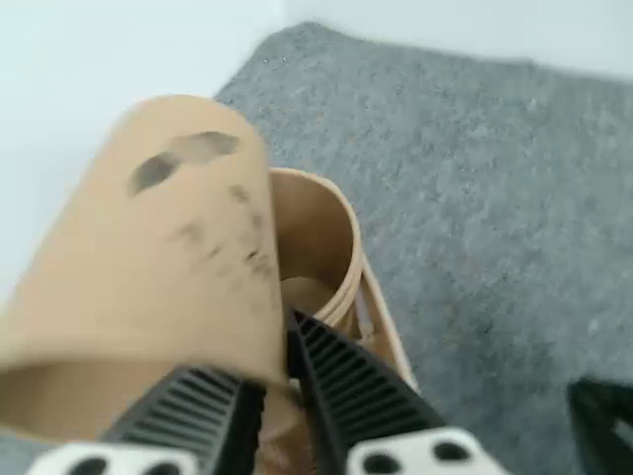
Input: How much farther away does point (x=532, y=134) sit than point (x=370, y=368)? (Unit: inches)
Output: 11.8 inches.
